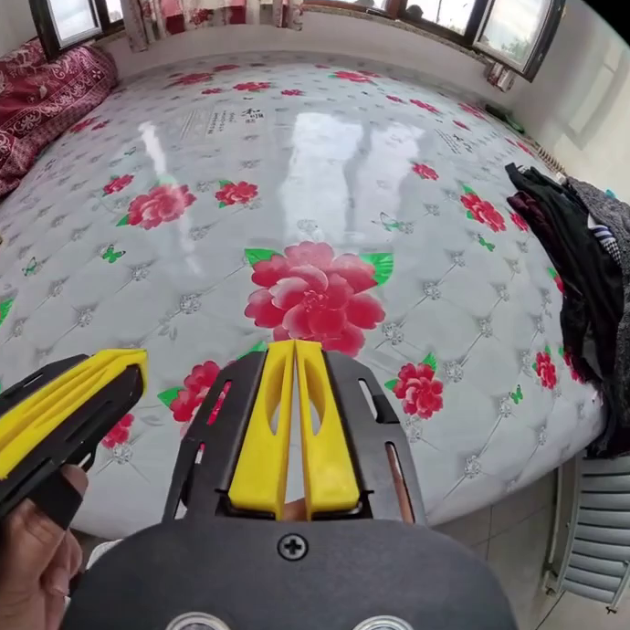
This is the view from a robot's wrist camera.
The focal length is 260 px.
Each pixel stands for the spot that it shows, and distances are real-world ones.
The point at (139, 341) and the point at (278, 230) are 27.0 centimetres apart.
The point at (252, 302) and the point at (139, 436) are 23.0 centimetres apart.
The point at (359, 177) and the point at (456, 505) are 59.7 centimetres apart.
From the lens, the point at (252, 302) is about 33.9 centimetres away.
Measured from the camera, the point at (139, 436) is 24.0 centimetres away.
From the camera, the point at (421, 193) is more distant than the point at (139, 341) by 22.5 centimetres.
Comparing the point at (359, 177) with the point at (278, 230), the nearer to the camera is the point at (278, 230).
